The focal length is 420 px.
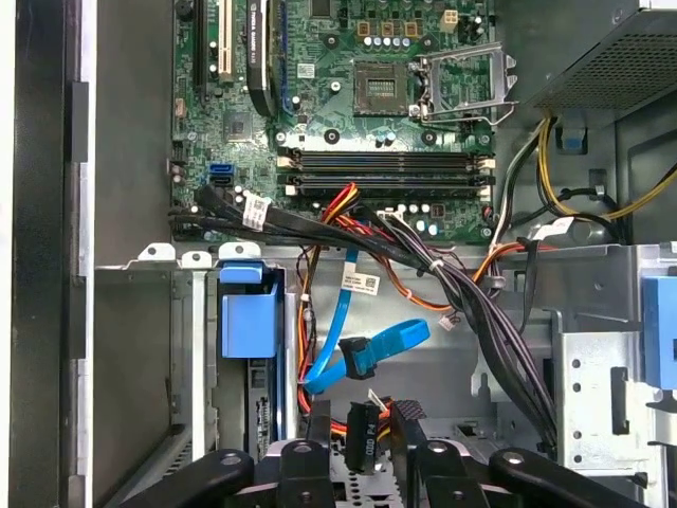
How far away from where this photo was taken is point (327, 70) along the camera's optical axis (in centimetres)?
32.1

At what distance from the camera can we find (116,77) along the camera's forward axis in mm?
207

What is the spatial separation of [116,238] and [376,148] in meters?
0.194

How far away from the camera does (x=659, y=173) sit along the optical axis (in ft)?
0.982

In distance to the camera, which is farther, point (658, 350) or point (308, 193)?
point (308, 193)

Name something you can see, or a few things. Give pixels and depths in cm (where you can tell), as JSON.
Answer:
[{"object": "dark plug", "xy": [360, 450], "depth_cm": 15.3}, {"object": "disk", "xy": [249, 319], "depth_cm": 17.5}, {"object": "blue wire", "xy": [365, 355]}]

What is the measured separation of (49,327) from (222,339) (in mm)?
63

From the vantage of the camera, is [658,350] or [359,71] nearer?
[658,350]

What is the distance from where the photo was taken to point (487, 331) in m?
0.225

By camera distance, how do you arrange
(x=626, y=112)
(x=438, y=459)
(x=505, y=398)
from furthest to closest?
(x=626, y=112) > (x=505, y=398) > (x=438, y=459)

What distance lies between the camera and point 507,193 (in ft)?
1.055

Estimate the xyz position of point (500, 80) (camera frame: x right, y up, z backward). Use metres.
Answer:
(0.119, 0.128, -0.301)

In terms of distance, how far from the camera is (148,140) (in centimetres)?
26.2

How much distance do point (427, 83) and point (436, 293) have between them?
162mm

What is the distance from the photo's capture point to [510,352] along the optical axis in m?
0.224

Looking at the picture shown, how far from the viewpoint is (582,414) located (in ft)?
0.575

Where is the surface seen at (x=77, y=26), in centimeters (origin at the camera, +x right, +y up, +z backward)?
(-10.2, 9.1, -16.3)

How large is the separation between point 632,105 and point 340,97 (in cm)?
20.9
